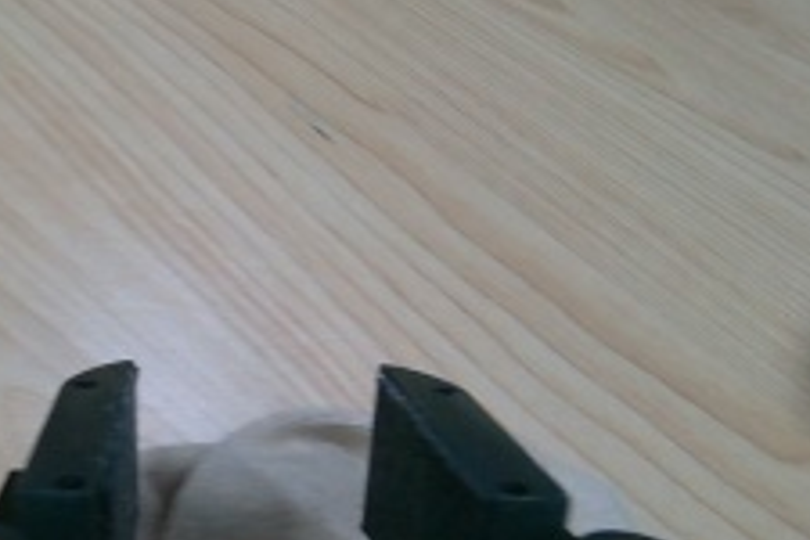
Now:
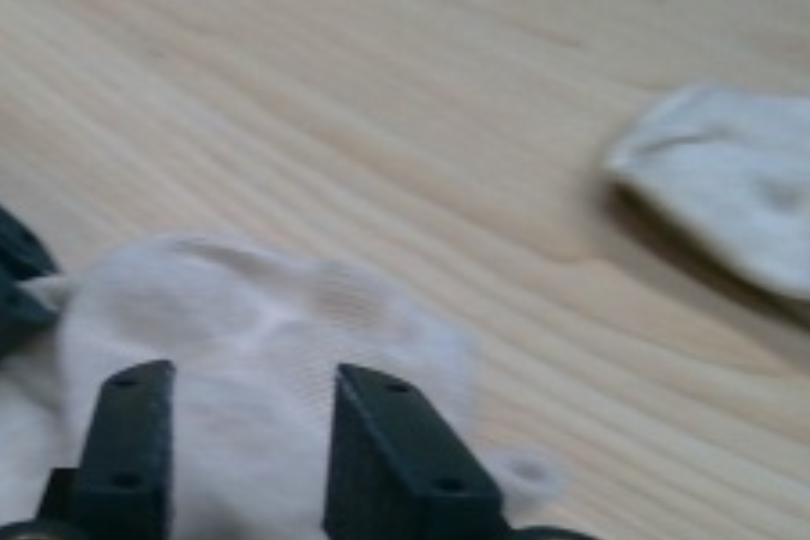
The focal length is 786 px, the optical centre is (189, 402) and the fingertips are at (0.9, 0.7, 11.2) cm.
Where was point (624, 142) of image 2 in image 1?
out of view
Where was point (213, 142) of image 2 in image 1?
[383, 260]
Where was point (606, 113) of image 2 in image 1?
out of view
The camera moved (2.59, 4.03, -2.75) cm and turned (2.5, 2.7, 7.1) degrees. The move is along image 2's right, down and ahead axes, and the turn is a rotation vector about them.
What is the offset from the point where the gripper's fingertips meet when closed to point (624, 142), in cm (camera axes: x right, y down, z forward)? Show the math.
In image 1: out of view, so can't triangulate
Depth ≈ 20.8 cm
Right of the camera = (x - centre x) × depth / focal length = (624 - 189) × 20.8 / 786 = 11.5 cm
Down from the camera = (y - centre y) × depth / focal length = (142 - 402) × 20.8 / 786 = -6.9 cm
From the fingertips = (right, down, depth) - fingertips = (11.5, -6.9, 20.8) - (0.9, 0.7, 11.2) = (10.6, -7.6, 9.6) cm
Between the fingers? no
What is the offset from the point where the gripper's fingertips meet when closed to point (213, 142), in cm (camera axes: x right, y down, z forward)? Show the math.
In image 1: (383, 260)
Lens distortion: small
Corrected for the turn = (383, 260) rotated by (-2.5, -2.7, -7.1) degrees = (326, 276)
Parallax in y = 276 - 142 = 134 px
Pixels from centre = 276 - 402 = -126 px
Depth = (focal length × move down - pixels from centre × move ahead) / parallax = (786 × 4.03 - (-126) × (-2.75)) / 134 = (3167.58 - 346.5) / 134 = 2821.08 / 134 = 21.1 cm
Right of the camera = (x - centre x) × depth / focal length = (213 - 189) × 21.1 / 786 = 0.6 cm
Down from the camera = (y - centre y) × depth / focal length = (142 - 402) × 21.1 / 786 = -7.0 cm
From the fingertips = (right, down, depth) - fingertips = (0.6, -7.0, 21.1) - (0.9, 0.7, 11.2) = (-0.3, -7.7, 9.9) cm
Between the fingers? no
